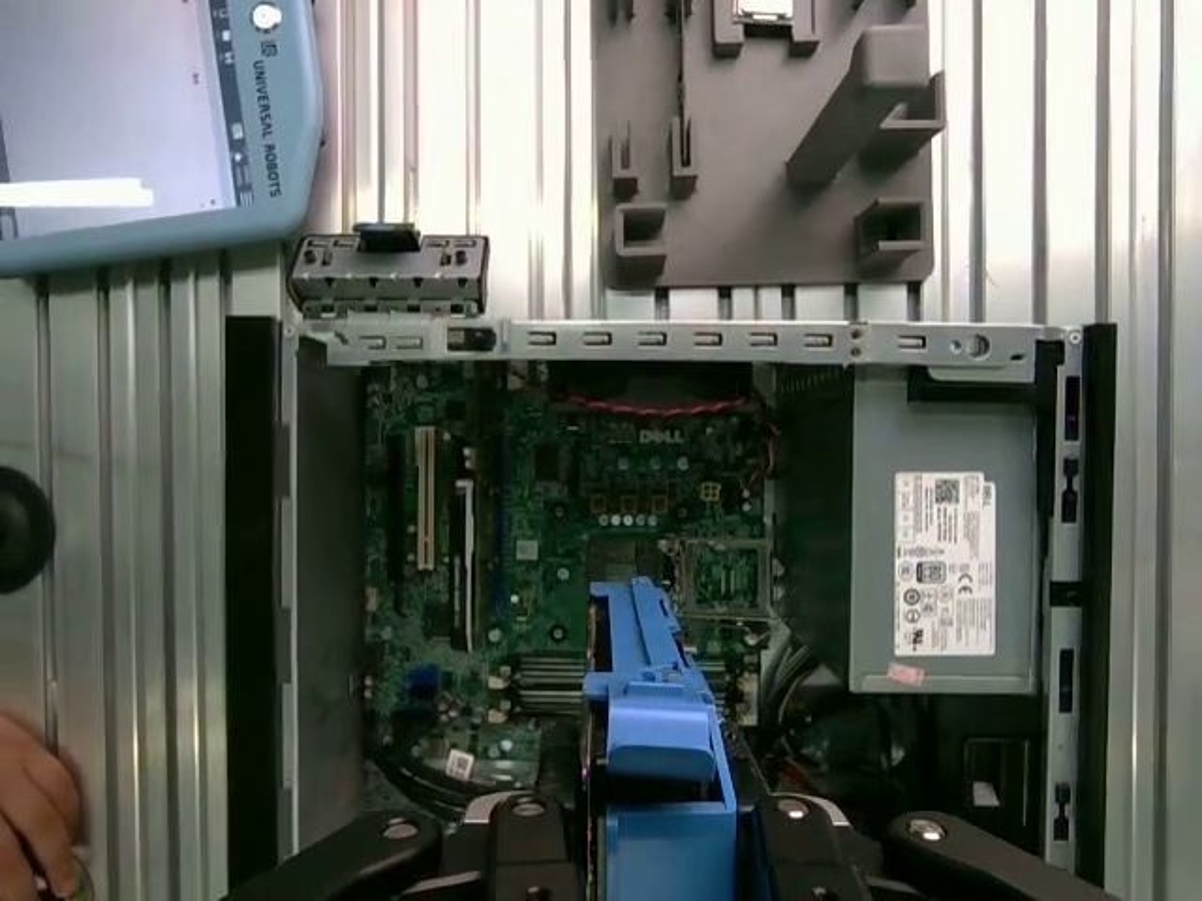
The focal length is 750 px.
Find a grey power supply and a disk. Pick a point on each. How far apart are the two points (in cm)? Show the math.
Grey power supply: at (940, 547), depth ≈ 31.0 cm
Disk: at (658, 723), depth ≈ 12.5 cm
Difference across the image ≈ 13.3 cm
Depth difference = 31.0 - 12.5 = 18.5 cm
Straight-line distance = √(difference across the image² + depth difference²) = √(13.3² + 18.5²) = 22.8 cm
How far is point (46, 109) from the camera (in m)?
0.442
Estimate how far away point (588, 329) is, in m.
0.295
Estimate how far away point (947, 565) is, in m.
0.310
